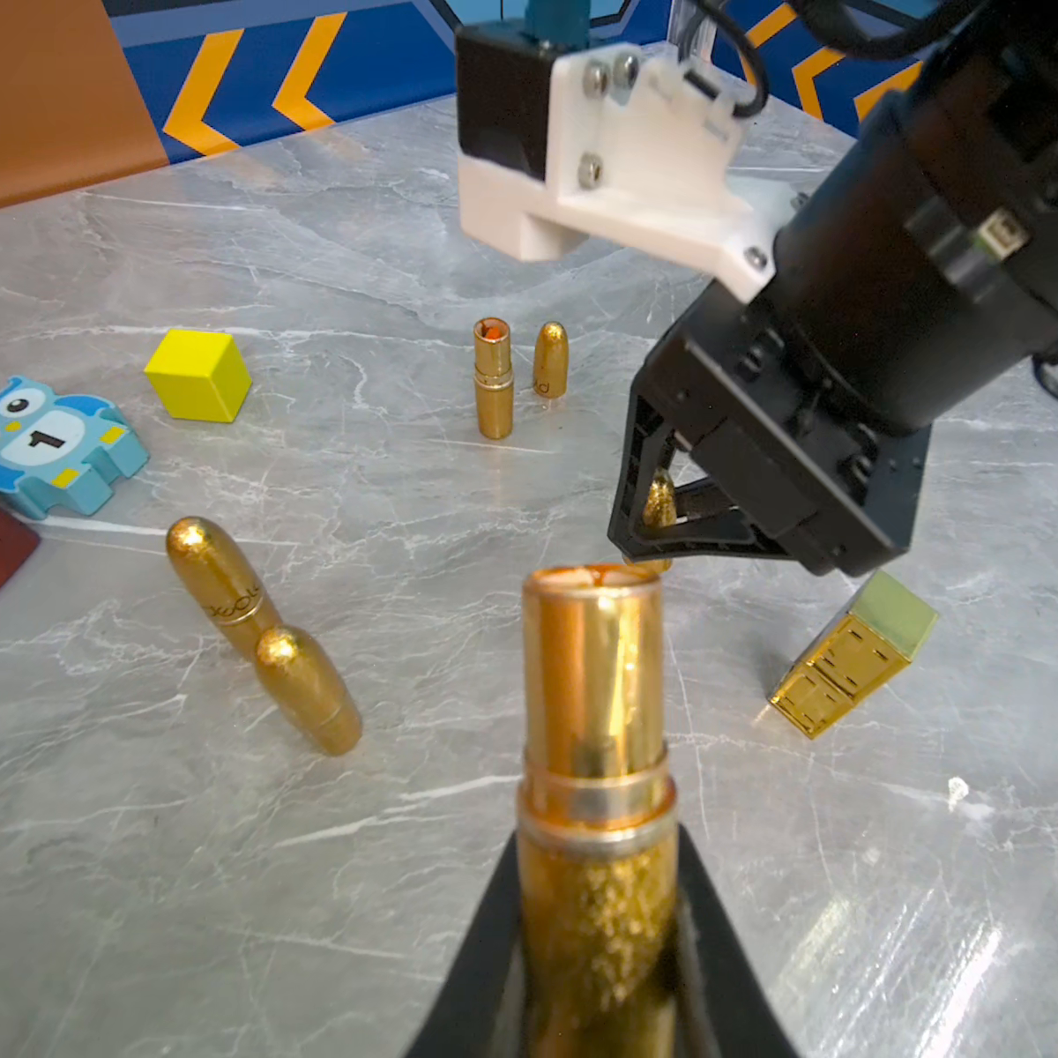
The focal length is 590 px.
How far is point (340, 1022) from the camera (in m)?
0.18
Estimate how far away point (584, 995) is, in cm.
6.1
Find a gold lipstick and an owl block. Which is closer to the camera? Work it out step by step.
Gold lipstick: pixel (599, 799), depth ≈ 6.3 cm
Owl block: pixel (34, 446), depth ≈ 25.4 cm
Depths: 6.3 < 25.4
Closer: gold lipstick
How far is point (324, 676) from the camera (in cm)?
17.9
